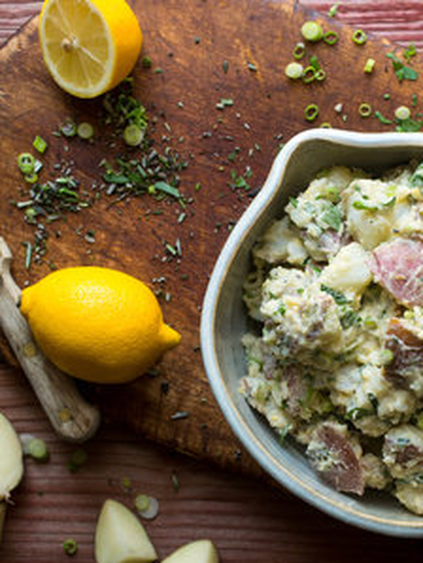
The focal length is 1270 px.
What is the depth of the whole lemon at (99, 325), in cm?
63.3
